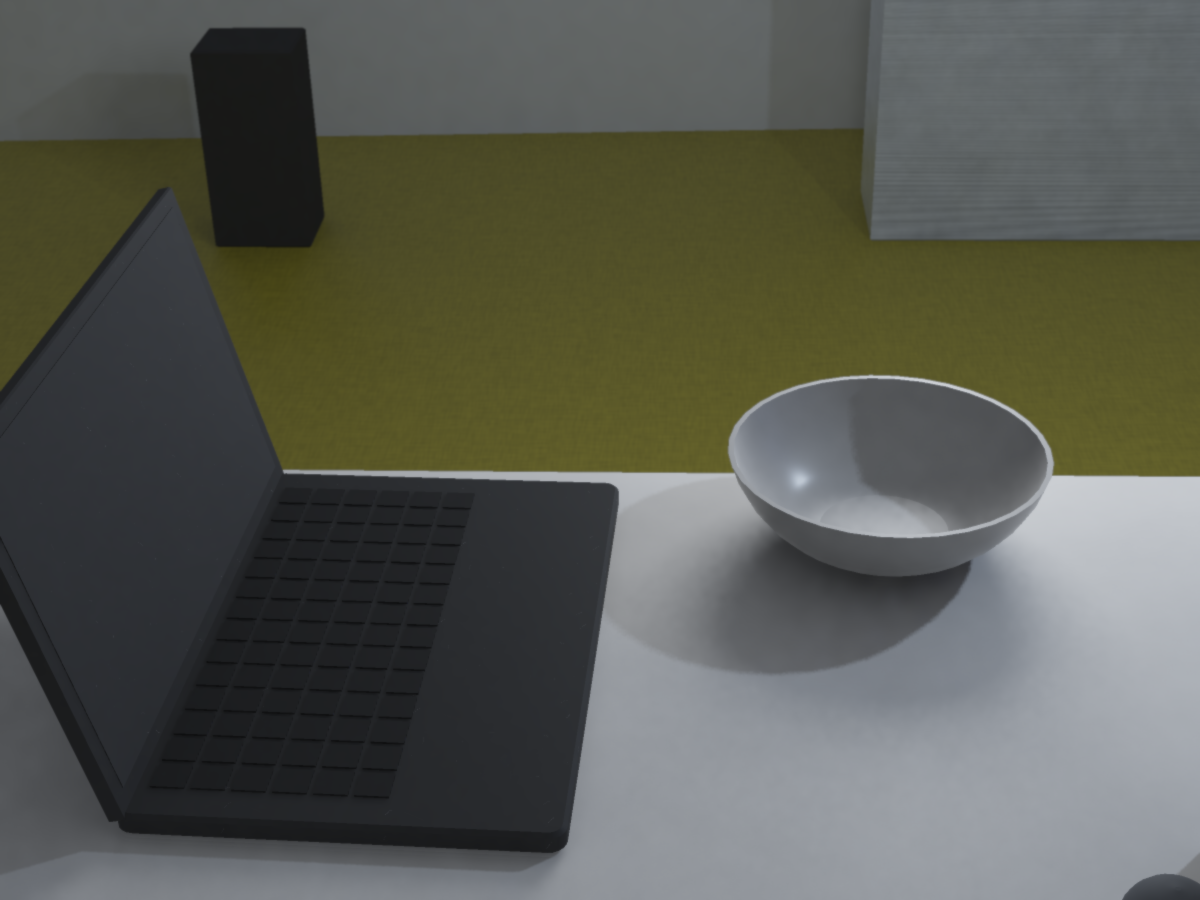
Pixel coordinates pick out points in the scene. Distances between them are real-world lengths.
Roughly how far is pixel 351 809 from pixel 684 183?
2.516 m

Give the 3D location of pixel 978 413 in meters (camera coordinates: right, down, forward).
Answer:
(0.218, -0.021, 1.057)

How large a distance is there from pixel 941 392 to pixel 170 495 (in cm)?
44.4

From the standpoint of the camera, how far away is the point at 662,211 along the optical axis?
3135 millimetres

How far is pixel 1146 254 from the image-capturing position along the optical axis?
9.658ft

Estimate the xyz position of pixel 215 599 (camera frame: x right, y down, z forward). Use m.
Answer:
(-0.201, 0.078, 0.957)

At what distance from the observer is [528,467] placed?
2.399 meters

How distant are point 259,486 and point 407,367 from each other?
161.9 cm

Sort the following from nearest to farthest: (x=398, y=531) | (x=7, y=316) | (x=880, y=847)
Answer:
(x=880, y=847) < (x=398, y=531) < (x=7, y=316)

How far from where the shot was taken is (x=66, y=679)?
2.604ft

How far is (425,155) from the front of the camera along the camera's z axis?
3.386 m

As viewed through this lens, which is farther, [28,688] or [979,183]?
[979,183]

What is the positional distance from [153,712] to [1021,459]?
0.489 metres

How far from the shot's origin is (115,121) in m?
3.474

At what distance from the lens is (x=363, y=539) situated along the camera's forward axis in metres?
1.016

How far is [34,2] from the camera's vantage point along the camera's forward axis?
11.027 feet

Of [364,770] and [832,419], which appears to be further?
[832,419]
